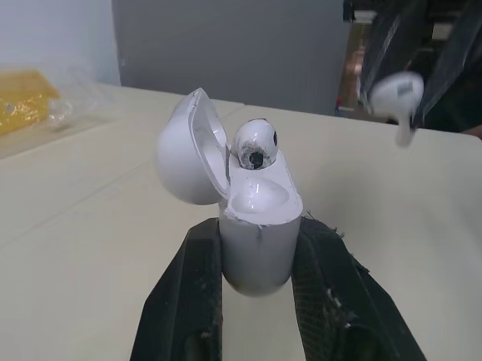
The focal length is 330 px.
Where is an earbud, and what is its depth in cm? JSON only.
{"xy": [255, 146], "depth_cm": 8.4}
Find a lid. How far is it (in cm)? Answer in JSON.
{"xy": [191, 150], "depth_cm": 7.3}
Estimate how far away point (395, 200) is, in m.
0.309
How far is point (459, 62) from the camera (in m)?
0.091
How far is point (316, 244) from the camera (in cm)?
7.4
